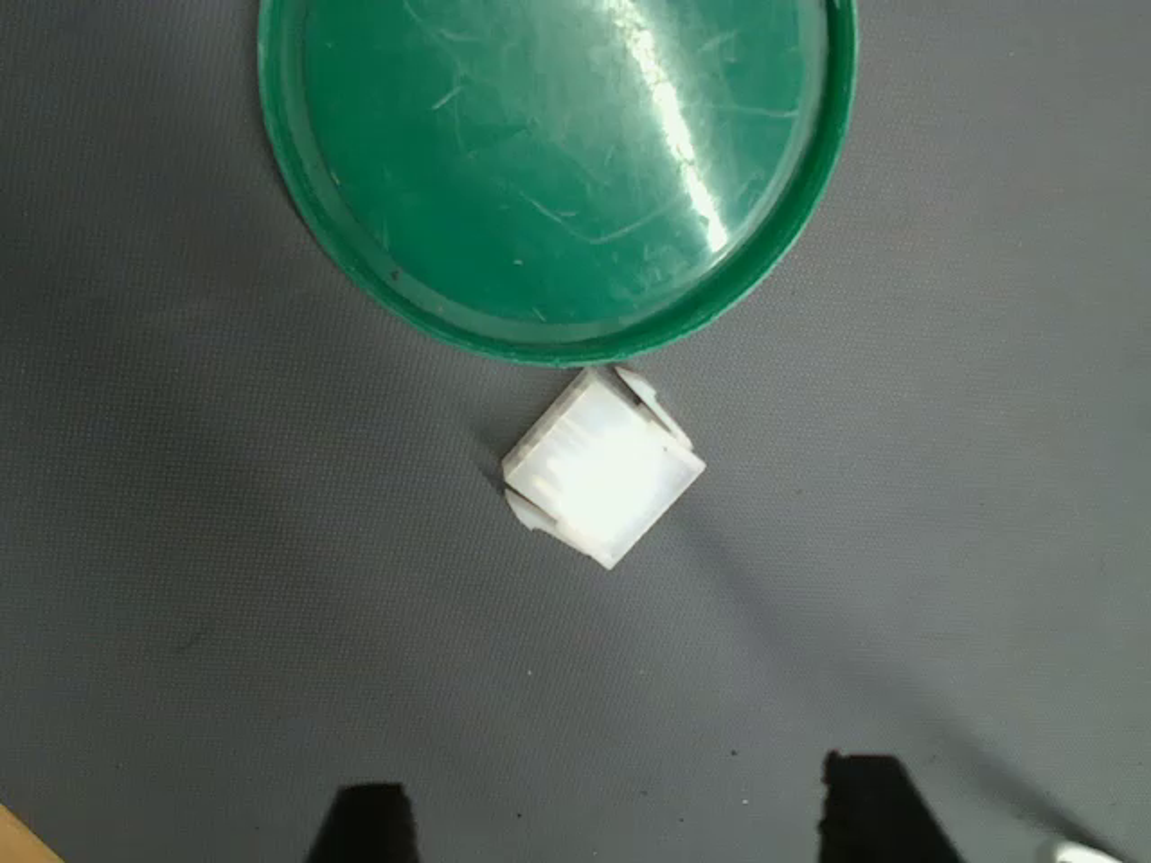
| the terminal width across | 29 millimeters |
